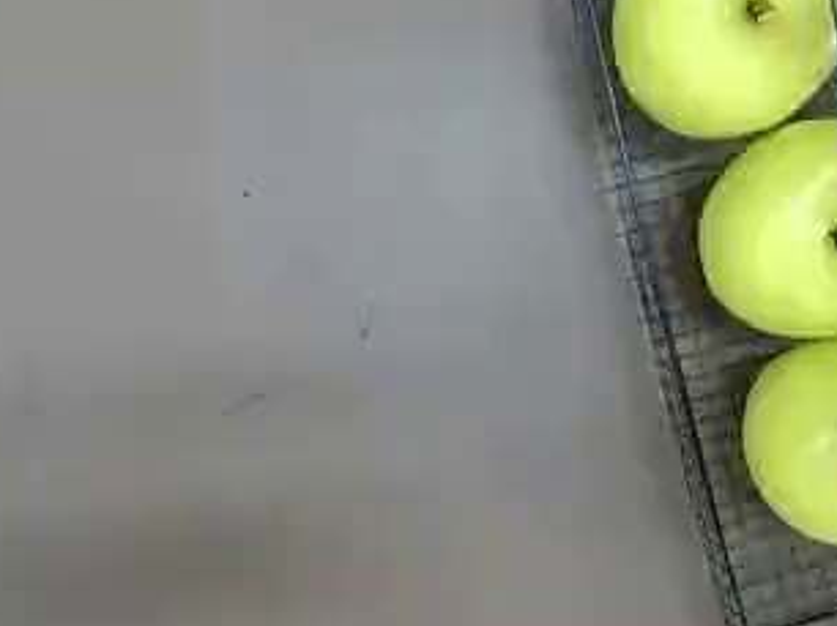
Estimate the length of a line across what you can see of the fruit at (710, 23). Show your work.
True size ~ 10.0 cm
Endpoints: (614, 41), (829, 3)
Size in the image = sqrt((829 - 614)**2 + (41 - 3)**2) = 218 px
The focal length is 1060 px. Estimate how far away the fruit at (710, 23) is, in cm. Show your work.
Distance from the camera = focal length * true size / size in the image = 1060 * 10.0 / 218 = 48.6 cm
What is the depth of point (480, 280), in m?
0.595
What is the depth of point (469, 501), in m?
0.608
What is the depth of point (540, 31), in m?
0.583
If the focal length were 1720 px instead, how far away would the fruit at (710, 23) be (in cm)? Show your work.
Distance from the camera = focal length * true size / size in the image = 1720 * 10.0 / 218 = 78.9 cm
